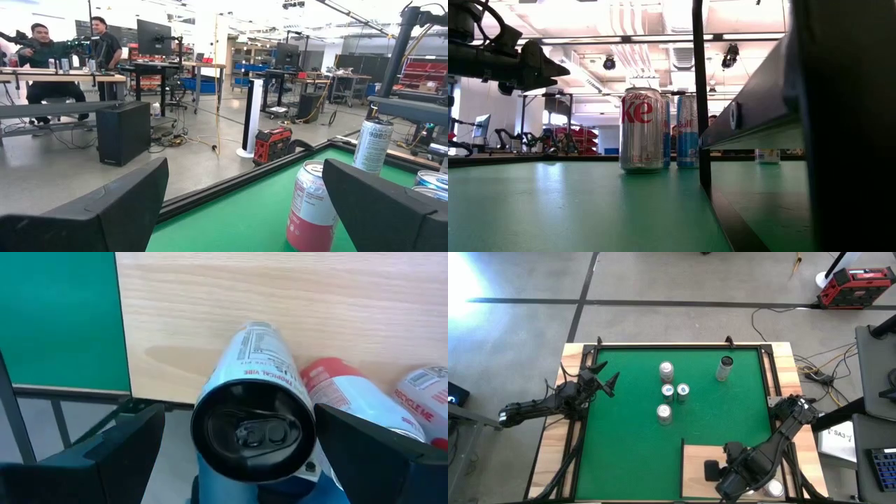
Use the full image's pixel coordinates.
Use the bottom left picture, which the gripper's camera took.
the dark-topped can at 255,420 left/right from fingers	right: 0.003 m
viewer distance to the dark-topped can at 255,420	0.099 m
